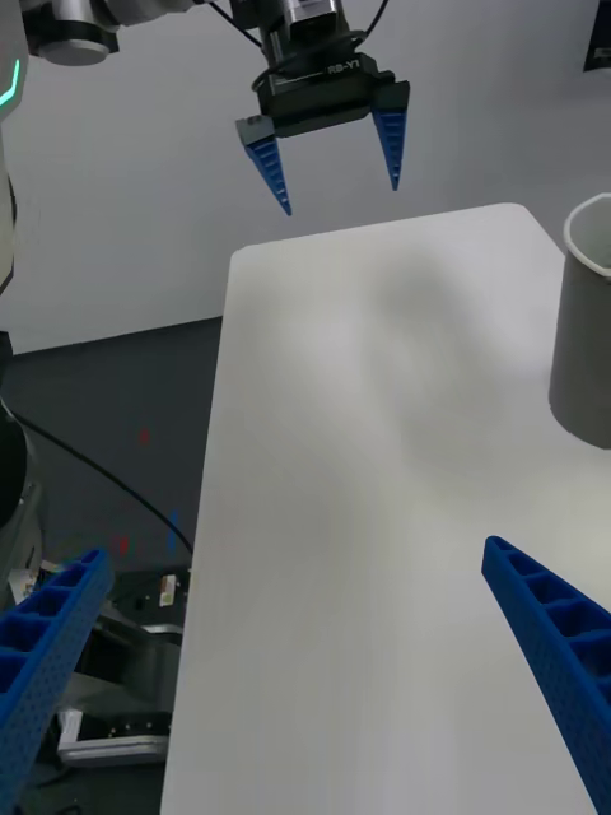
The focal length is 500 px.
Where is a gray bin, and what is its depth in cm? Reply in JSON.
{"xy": [588, 331], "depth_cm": 49.0}
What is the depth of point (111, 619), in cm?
74.7
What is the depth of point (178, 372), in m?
1.957
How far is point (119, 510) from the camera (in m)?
1.540
